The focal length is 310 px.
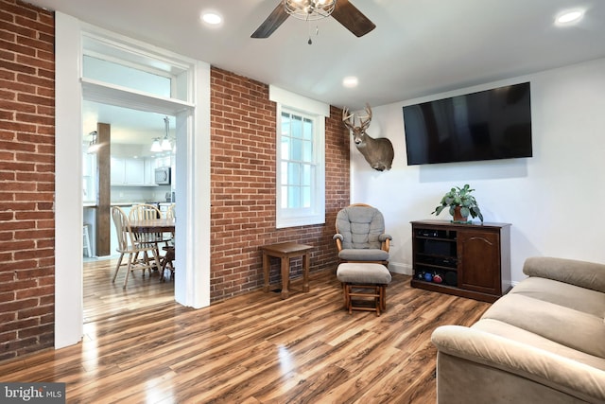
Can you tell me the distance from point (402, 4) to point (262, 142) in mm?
2133

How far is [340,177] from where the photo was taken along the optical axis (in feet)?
16.5

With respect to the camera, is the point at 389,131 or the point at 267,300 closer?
the point at 267,300

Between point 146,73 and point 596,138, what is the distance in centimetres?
483

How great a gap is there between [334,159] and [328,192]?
0.56m

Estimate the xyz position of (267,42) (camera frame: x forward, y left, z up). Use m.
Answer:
(2.78, 0.32, 1.44)

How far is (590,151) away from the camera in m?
3.22

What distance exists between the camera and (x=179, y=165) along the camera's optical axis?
3307 millimetres

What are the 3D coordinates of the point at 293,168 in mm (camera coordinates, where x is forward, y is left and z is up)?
(4445, 130, 478)

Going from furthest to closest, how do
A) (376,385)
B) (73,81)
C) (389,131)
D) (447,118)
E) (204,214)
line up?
(389,131)
(447,118)
(204,214)
(73,81)
(376,385)

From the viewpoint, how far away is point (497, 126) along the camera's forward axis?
141 inches

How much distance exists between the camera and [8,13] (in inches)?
84.7

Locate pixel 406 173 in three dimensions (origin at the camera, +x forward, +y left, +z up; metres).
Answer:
(4.59, -1.54, 0.42)

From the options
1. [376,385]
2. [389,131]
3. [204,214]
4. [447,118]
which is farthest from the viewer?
[389,131]

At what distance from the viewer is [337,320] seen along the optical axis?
2867 millimetres

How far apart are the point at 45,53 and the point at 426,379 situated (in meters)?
3.51

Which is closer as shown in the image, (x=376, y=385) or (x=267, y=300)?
(x=376, y=385)

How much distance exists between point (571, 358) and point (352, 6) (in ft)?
6.84

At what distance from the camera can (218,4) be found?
2.21 meters

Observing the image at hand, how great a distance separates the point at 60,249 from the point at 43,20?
170 centimetres

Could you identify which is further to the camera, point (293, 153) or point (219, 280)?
point (293, 153)

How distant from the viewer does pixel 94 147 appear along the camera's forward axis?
605cm

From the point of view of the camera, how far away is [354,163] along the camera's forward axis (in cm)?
518
